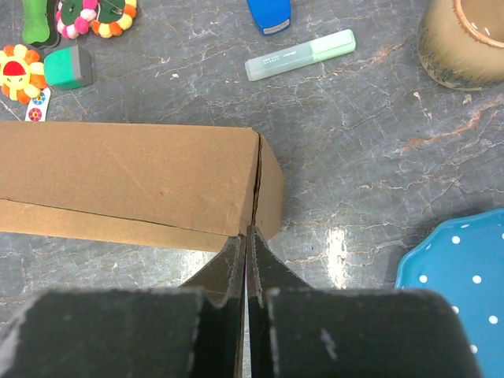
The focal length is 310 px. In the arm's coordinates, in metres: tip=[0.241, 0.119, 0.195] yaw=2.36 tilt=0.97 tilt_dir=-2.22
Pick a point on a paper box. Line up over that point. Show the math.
Paper box: pixel (163, 185)
Where the gripper would land: (280, 224)
Error right in the picture ≈ -0.047 m
Error up in the picture ≈ 0.025 m
Picture right, in the arm's axes = (cos(yaw), sin(yaw)) = (cos(2.36), sin(2.36)) = (-0.710, 0.704)
Picture up, in the arm's axes = (-sin(yaw), cos(yaw)) = (-0.704, -0.710)
Move = error right × picture right + error up × picture up = -0.047 × (-0.710, 0.704) + 0.025 × (-0.704, -0.710) = (0.016, -0.051) m
Goal = tip + move = (0.241, 0.119) + (0.016, -0.051) = (0.257, 0.068) m
Length of the move = √(0.016² + (-0.051)²) = 0.053 m
Lined up before the move (within 0.02 m)? 0.053 ≥ 0.02, so no
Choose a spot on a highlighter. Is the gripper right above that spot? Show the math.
Highlighter: pixel (339, 43)
Where the gripper would land: (280, 224)
Error right in the picture ≈ 0.064 m
Error up in the picture ≈ 0.186 m
Picture right, in the arm's axes = (cos(yaw), sin(yaw)) = (cos(2.36), sin(2.36)) = (-0.710, 0.704)
Picture up, in the arm's axes = (-sin(yaw), cos(yaw)) = (-0.704, -0.710)
Move = error right × picture right + error up × picture up = 0.064 × (-0.710, 0.704) + 0.186 × (-0.704, -0.710) = (-0.176, -0.087) m
Goal = tip + move = (0.241, 0.119) + (-0.176, -0.087) = (0.065, 0.032) m
Length of the move = √((-0.176)² + (-0.087)²) = 0.196 m
Lined up (within 0.02 m)? 0.196 ≥ 0.02, so no
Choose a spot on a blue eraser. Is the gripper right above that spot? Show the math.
Blue eraser: pixel (270, 13)
Where the gripper would land: (280, 224)
Error right in the picture ≈ -0.006 m
Error up in the picture ≈ 0.223 m
Picture right, in the arm's axes = (cos(yaw), sin(yaw)) = (cos(2.36), sin(2.36)) = (-0.710, 0.704)
Picture up, in the arm's axes = (-sin(yaw), cos(yaw)) = (-0.704, -0.710)
Move = error right × picture right + error up × picture up = -0.006 × (-0.710, 0.704) + 0.223 × (-0.704, -0.710) = (-0.153, -0.163) m
Goal = tip + move = (0.241, 0.119) + (-0.153, -0.163) = (0.088, -0.044) m
Length of the move = √((-0.153)² + (-0.163)²) = 0.224 m
Lined up (within 0.02 m)? 0.224 ≥ 0.02, so no
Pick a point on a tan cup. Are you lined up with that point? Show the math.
Tan cup: pixel (461, 33)
Where the gripper would land: (280, 224)
Error right in the picture ≈ 0.148 m
Error up in the picture ≈ 0.147 m
Picture right, in the arm's axes = (cos(yaw), sin(yaw)) = (cos(2.36), sin(2.36)) = (-0.710, 0.704)
Picture up, in the arm's axes = (-sin(yaw), cos(yaw)) = (-0.704, -0.710)
Move = error right × picture right + error up × picture up = 0.148 × (-0.710, 0.704) + 0.147 × (-0.704, -0.710) = (-0.209, 0.000) m
Goal = tip + move = (0.241, 0.119) + (-0.209, 0.000) = (0.032, 0.119) m
Length of the move = √((-0.209)² + 0.000²) = 0.209 m
Lined up (within 0.02 m)? 0.209 ≥ 0.02, so no
